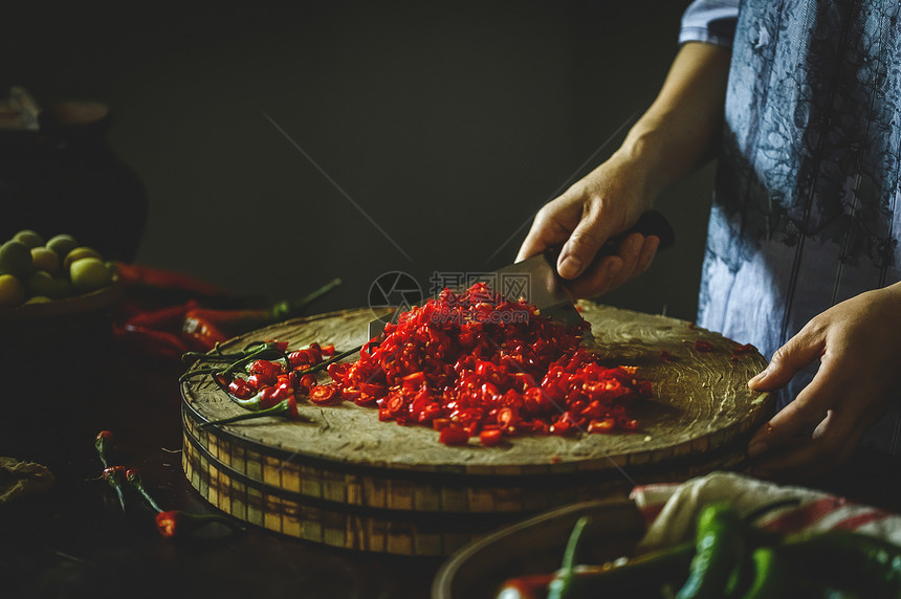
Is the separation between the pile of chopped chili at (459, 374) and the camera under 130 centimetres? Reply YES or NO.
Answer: YES
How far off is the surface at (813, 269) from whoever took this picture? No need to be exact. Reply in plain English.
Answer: The surface at (813, 269) sits 91 centimetres from the camera.
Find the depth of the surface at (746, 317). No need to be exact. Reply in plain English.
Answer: The camera sees the surface at (746, 317) at a depth of 96 centimetres.
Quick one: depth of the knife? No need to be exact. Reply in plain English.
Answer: Along the camera's viewing axis, the knife is 91 centimetres out.
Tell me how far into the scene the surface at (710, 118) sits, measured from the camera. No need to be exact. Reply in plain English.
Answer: Relative to the camera, the surface at (710, 118) sits at a depth of 102 centimetres.
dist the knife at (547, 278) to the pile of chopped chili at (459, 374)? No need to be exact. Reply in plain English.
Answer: The estimated distance from the pile of chopped chili at (459, 374) to the knife at (547, 278) is 15 centimetres.
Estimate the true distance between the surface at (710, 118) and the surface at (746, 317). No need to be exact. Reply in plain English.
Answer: The real-world distance between the surface at (710, 118) and the surface at (746, 317) is approximately 18 centimetres.
